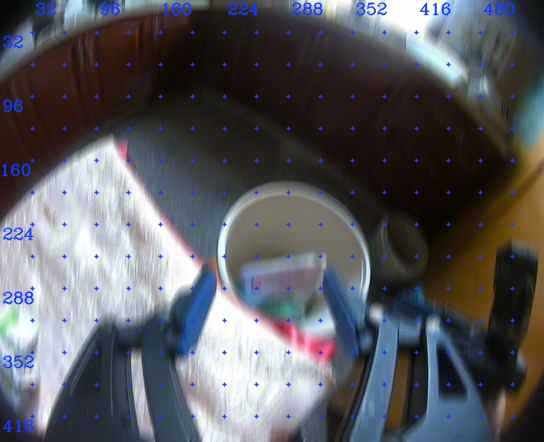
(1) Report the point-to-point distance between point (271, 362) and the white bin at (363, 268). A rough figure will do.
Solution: Approximately 28 cm.
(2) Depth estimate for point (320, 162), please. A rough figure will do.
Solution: Approximately 113 cm.
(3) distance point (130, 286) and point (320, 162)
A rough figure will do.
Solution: Approximately 113 cm.
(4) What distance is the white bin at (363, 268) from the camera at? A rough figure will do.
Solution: Approximately 34 cm.
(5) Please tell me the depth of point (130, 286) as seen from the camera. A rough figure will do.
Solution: Approximately 16 cm.
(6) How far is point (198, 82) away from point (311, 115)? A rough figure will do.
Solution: Approximately 92 cm.
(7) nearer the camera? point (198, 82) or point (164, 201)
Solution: Point (164, 201).
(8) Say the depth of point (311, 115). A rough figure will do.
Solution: Approximately 97 cm.
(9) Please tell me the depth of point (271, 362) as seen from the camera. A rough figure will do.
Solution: Approximately 13 cm.
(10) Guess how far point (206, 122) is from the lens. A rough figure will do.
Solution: Approximately 115 cm.
